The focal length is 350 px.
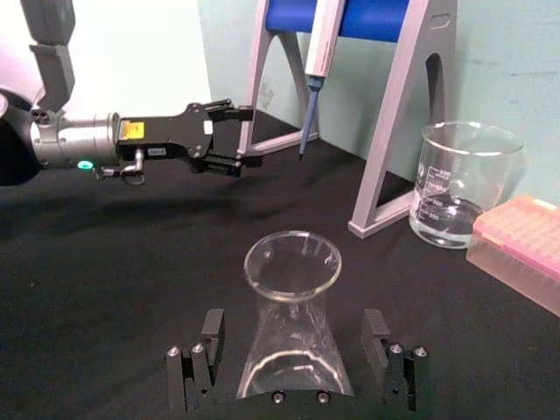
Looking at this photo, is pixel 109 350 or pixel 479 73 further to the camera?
pixel 479 73

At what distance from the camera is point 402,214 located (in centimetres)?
42.7

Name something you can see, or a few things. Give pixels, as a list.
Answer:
- flask [290, 305]

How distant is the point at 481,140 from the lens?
1.224ft

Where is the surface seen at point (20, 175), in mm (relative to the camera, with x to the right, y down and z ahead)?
(-262, -35, 348)

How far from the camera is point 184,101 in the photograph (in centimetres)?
106.3

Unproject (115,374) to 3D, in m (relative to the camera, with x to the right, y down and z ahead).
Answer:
(-0.129, 0.130, 0.271)

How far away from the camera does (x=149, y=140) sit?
0.35m

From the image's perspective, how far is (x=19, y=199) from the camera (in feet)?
1.70

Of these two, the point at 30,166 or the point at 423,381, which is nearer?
the point at 423,381

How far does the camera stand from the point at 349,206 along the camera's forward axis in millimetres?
463

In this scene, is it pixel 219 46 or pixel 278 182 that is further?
pixel 219 46

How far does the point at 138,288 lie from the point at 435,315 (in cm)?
28.6

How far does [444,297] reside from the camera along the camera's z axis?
322 millimetres

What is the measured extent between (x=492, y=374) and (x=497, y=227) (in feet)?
0.45

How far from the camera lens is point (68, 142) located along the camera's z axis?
13.09 inches

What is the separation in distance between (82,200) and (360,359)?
44.4 cm

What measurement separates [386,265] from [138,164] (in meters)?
0.28
